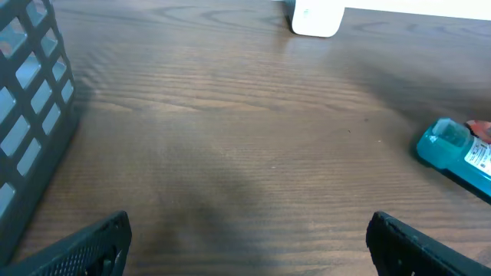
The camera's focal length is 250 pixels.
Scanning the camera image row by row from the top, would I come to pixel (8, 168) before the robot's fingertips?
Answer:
Yes.
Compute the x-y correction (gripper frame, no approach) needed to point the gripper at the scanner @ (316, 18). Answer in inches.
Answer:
Right by 4.7in and up by 2.8in.
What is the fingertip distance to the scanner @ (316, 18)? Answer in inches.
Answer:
16.7in.
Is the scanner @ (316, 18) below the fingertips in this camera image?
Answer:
No.
